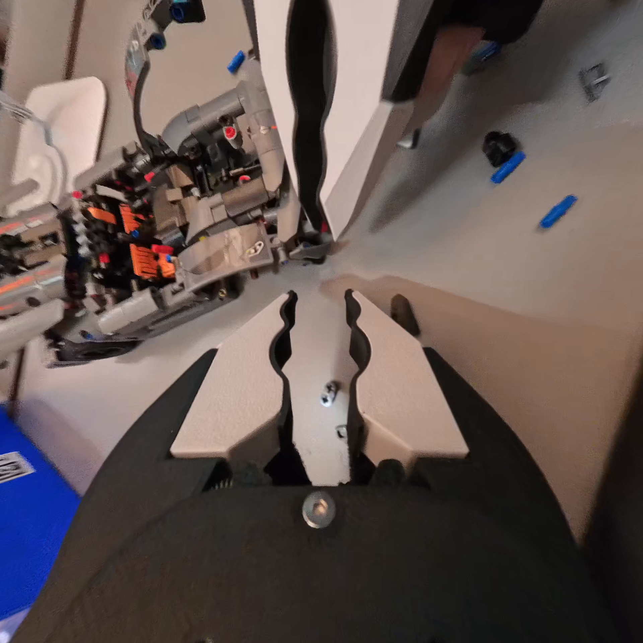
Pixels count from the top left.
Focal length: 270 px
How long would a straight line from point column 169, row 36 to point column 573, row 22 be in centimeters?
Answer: 29.1cm
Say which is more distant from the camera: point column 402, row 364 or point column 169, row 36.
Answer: point column 169, row 36
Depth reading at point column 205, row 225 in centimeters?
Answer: 14.4cm
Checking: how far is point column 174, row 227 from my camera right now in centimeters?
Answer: 16.3cm
